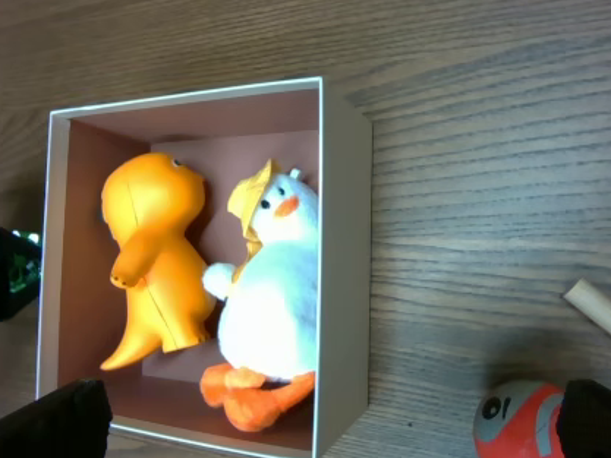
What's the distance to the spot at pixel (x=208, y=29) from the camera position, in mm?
380 mm
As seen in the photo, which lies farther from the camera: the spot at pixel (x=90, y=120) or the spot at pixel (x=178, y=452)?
the spot at pixel (x=178, y=452)
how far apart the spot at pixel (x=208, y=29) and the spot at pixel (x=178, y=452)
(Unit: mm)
331 mm
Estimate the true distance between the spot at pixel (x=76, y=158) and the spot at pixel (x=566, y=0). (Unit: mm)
324 mm
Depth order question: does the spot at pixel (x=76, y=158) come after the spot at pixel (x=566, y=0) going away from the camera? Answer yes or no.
yes
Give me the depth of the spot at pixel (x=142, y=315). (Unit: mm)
311 mm
